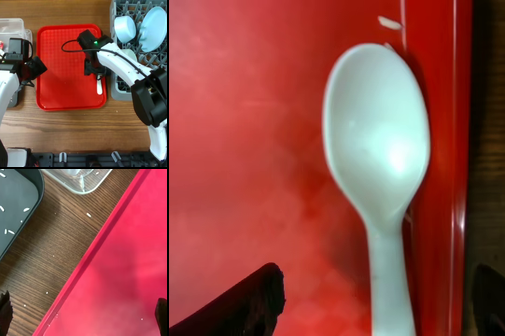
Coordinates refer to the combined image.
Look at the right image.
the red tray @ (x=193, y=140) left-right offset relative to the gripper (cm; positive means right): -6
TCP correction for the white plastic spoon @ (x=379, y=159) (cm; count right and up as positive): (+0, +3)
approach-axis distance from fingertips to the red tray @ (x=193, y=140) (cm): 2
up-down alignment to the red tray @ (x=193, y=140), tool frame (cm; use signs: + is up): +4
